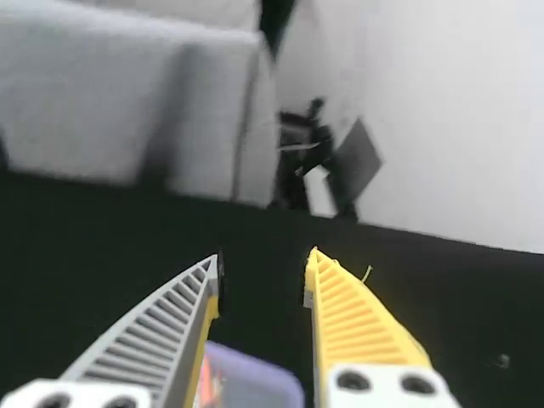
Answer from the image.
The camera sees the spot at pixel column 202, row 223 at a depth of fifty-seven centimetres.
Of the spot at pixel column 394, row 388 and the spot at pixel column 100, row 134, the camera is farther from the spot at pixel column 100, row 134.
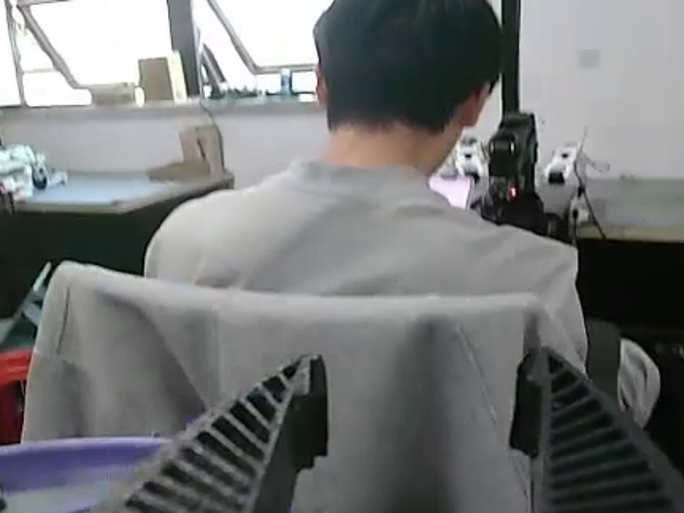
The camera sees the spot at pixel column 37, row 7 at a depth of two hundred seventy-seven centimetres.
Of the spot at pixel column 203, row 124 and the spot at pixel column 213, row 474, the camera is farther from the spot at pixel column 203, row 124.
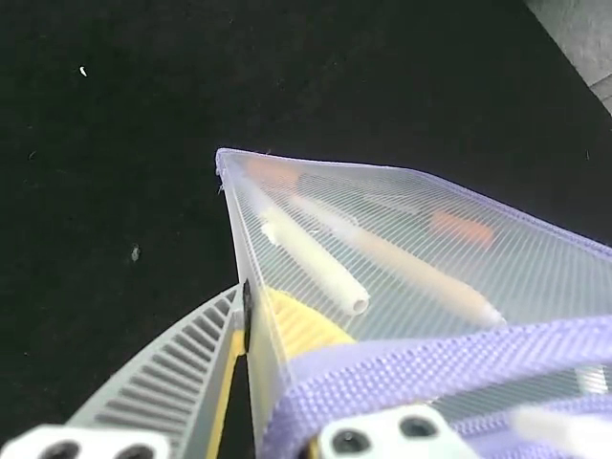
The camera sees the spot at pixel column 237, row 36 at a depth of thirty-four centimetres.
Of the spot at pixel column 49, row 393 and the spot at pixel column 338, row 148, the camera is farther from the spot at pixel column 338, row 148.
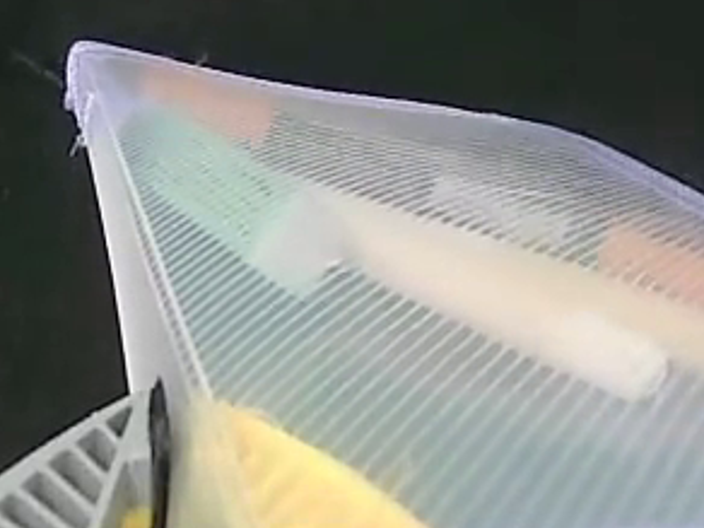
The camera sees the spot at pixel column 362, row 384 at a depth of nineteen centimetres.
Of the spot at pixel column 13, row 521 and the spot at pixel column 63, row 254, the camera is farther from the spot at pixel column 63, row 254.
